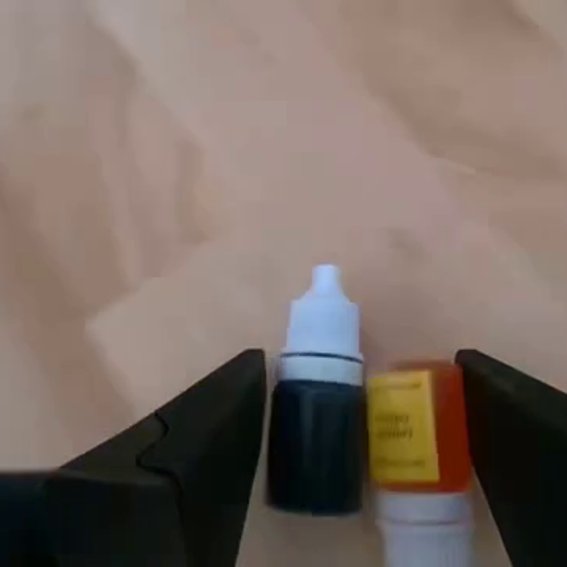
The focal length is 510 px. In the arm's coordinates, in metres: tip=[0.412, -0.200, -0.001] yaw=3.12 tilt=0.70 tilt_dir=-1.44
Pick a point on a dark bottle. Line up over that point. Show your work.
Dark bottle: at (315, 433)
Spot straight below the gripper: (363, 377)
Error right in the image: about -0.009 m
Error up in the image: about -0.012 m
Image right, in the arm's axes = (cos(yaw), sin(yaw)) = (cos(3.12), sin(3.12)) = (-1.000, 0.022)
Image up, in the arm's axes = (-sin(yaw), cos(yaw)) = (-0.022, -1.000)
Move = error right * image right + error up * image up = -0.009 * (-1.000, 0.022) + (-0.012) * (-0.022, -1.000) = (0.009, 0.012) m
Target = tip + move = (0.412, -0.200) + (0.009, 0.012) = (0.421, -0.188) m
Distance to move = sqrt(0.009^2 + 0.012^2) = 0.015 m
Lined up already (within 0.02 m)? 0.015 < 0.02, so yes
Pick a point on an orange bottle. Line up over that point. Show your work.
Orange bottle: at (407, 429)
Spot straight below the gripper: (363, 377)
Error right in the image: about 0.008 m
Error up in the image: about -0.012 m
Image right, in the arm's axes = (cos(yaw), sin(yaw)) = (cos(3.12), sin(3.12)) = (-1.000, 0.022)
Image up, in the arm's axes = (-sin(yaw), cos(yaw)) = (-0.022, -1.000)
Move = error right * image right + error up * image up = 0.008 * (-1.000, 0.022) + (-0.012) * (-0.022, -1.000) = (-0.008, 0.012) m
Target = tip + move = (0.412, -0.200) + (-0.008, 0.012) = (0.404, -0.188) m
Distance to move = sqrt((-0.008)^2 + 0.012^2) = 0.014 m
Lined up already (within 0.02 m)? 0.014 < 0.02, so yes
